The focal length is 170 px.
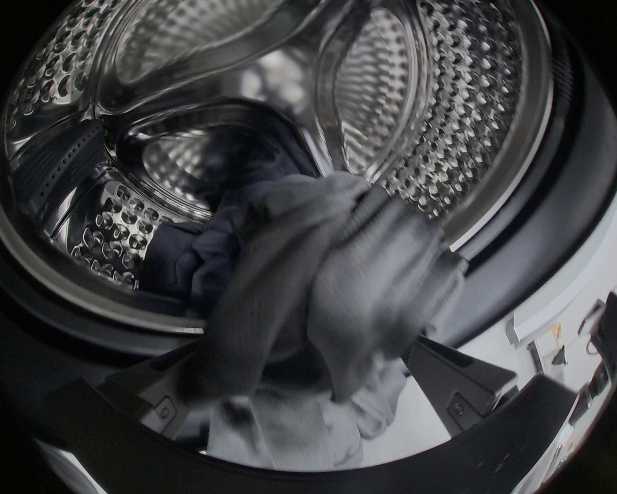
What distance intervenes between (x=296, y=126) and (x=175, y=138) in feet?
0.582

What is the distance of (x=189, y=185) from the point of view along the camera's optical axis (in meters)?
0.249

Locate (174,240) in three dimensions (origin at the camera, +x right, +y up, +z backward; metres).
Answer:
(-0.169, 0.006, -0.174)

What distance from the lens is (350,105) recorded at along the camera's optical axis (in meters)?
0.197

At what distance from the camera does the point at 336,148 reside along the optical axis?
9.70 inches

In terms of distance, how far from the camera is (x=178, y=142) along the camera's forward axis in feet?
0.599

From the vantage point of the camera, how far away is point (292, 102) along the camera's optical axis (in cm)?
16.9

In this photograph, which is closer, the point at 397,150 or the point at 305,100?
the point at 305,100

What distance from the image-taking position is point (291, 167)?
0.852ft

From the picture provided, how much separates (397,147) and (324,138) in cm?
15.5

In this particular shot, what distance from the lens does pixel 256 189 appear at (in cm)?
23.2

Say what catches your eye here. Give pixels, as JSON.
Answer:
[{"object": "drum", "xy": [450, 97]}]

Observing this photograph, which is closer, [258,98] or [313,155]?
[258,98]

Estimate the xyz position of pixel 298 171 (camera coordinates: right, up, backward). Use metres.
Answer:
(-0.016, 0.125, -0.265)

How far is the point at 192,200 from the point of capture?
0.863 ft

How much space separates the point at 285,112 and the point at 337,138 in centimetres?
9.2

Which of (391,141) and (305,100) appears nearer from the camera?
(305,100)

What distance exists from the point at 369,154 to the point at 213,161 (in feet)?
0.928
